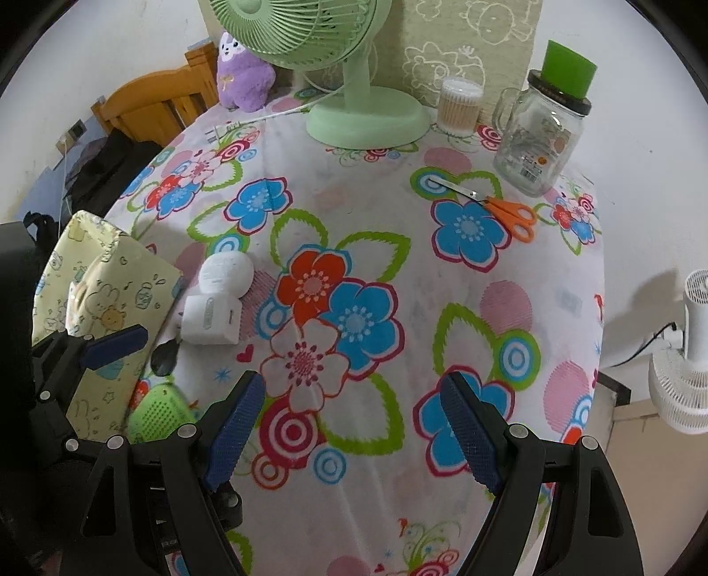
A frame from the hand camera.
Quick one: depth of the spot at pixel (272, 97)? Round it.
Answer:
38 cm
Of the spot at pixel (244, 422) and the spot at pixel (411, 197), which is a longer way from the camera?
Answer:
the spot at pixel (411, 197)
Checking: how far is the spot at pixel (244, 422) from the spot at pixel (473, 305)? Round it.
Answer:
19 cm
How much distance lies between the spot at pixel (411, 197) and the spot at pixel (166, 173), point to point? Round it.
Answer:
38 cm
